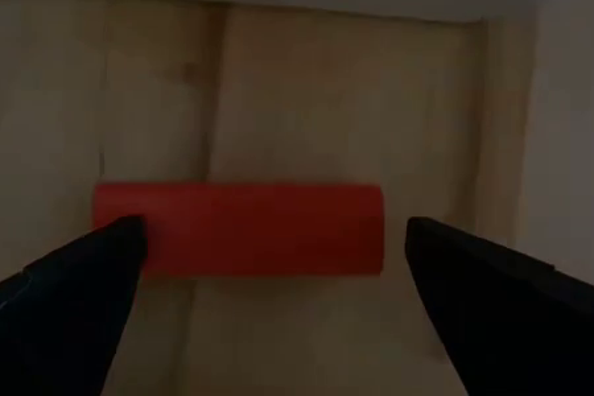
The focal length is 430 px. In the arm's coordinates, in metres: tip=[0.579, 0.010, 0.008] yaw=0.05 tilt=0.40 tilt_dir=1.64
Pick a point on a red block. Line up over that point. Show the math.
Red block: pixel (240, 230)
Going straight down, the gripper lands at: (278, 233)
Gap right in the image ≈ -0.009 m
Gap up in the image ≈ 0.001 m
Image right, in the arm's axes = (cos(yaw), sin(yaw)) = (cos(0.05), sin(0.05)) = (0.999, 0.050)
Image up, in the arm's axes = (-sin(yaw), cos(yaw)) = (-0.050, 0.999)
Move = gap right * image right + gap up * image up = -0.009 * (0.999, 0.050) + 0.001 * (-0.050, 0.999) = (-0.009, 0.001) m
New position = tip + move = (0.579, 0.010) + (-0.009, 0.001) = (0.570, 0.011) m
Length of the move = sqrt((-0.009)^2 + 0.001^2) = 0.009 m
Lined up before the move (within 0.02 m)? 0.009 < 0.02, so yes
